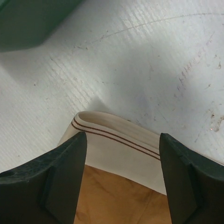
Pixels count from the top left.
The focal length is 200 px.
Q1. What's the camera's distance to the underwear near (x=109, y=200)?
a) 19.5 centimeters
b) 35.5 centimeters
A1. a

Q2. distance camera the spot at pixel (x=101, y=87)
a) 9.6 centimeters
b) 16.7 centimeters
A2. b

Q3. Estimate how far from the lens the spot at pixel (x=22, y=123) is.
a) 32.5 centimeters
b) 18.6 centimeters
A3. b

